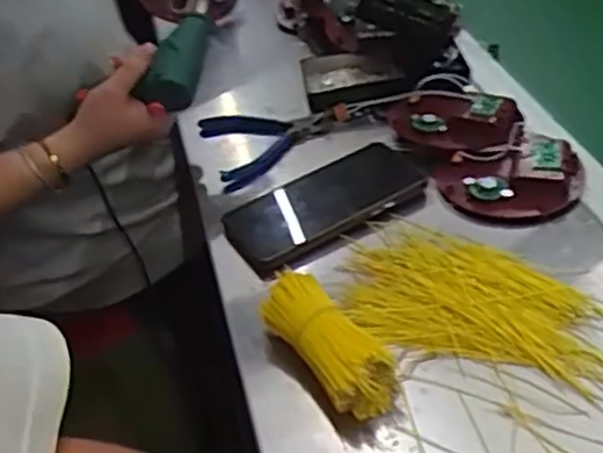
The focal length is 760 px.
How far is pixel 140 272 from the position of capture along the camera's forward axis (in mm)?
968

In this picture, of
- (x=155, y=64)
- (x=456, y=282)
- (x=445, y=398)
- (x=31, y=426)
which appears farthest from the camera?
(x=155, y=64)

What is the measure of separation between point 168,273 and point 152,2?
368 mm

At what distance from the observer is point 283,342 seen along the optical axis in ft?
1.813

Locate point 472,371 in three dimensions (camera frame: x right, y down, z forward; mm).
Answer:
(115, 97, 509)

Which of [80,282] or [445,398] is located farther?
[80,282]

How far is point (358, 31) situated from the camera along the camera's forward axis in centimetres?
84.0

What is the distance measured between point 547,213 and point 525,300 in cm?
11.7

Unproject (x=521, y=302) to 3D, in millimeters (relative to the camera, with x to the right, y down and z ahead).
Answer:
(155, 54, 533)

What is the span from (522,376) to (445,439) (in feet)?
0.235

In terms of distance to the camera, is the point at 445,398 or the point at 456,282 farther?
the point at 456,282

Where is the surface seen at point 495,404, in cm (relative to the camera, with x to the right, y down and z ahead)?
(12.4, 11.4, 48.4)

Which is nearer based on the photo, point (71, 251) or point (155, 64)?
point (155, 64)

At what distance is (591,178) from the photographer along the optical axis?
0.650 meters

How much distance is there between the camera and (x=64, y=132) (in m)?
0.737

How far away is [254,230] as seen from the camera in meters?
0.636

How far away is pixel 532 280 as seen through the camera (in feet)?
1.816

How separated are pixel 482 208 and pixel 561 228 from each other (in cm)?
6.5

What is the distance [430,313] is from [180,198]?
21.30 inches

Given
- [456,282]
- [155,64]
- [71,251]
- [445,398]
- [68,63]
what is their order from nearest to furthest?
[445,398], [456,282], [155,64], [68,63], [71,251]

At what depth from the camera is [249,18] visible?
1189 mm

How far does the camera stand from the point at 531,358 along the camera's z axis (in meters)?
0.506

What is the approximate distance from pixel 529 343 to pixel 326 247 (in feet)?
0.618
